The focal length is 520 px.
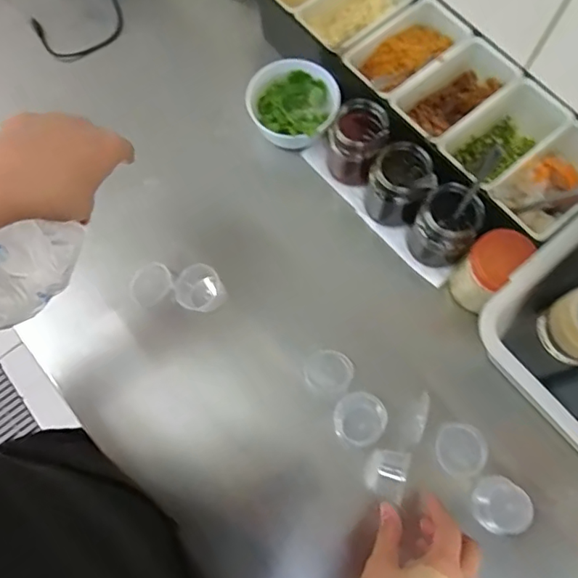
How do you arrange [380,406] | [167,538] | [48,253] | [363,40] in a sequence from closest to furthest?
1. [48,253]
2. [167,538]
3. [380,406]
4. [363,40]

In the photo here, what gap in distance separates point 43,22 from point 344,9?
15.94 inches

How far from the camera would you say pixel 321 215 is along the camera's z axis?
2.365 feet

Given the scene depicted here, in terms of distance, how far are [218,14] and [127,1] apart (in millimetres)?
144

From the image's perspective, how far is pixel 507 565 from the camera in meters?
0.62

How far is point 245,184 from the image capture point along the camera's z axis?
2.298 feet

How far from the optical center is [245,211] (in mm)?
715

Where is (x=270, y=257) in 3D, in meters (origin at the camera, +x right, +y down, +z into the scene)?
(-0.027, -0.045, 0.753)

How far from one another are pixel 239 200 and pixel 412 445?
384mm

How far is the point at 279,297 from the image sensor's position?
0.78m

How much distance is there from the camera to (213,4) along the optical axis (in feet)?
2.33

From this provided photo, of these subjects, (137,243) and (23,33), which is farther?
(23,33)

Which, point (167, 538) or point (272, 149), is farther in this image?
point (272, 149)

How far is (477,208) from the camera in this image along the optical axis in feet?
1.73

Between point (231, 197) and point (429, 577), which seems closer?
point (429, 577)

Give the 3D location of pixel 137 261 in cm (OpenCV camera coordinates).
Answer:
(-17.5, -3.2, 60.6)

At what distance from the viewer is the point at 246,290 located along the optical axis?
771 millimetres

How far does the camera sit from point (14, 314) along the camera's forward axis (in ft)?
1.31

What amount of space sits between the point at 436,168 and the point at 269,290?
31.6 centimetres

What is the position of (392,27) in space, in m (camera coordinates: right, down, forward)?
(0.119, -0.302, 0.604)

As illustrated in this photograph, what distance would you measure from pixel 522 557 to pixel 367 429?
0.28 metres

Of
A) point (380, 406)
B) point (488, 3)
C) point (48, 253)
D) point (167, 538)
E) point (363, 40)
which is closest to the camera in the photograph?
point (48, 253)

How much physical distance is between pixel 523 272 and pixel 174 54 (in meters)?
0.52
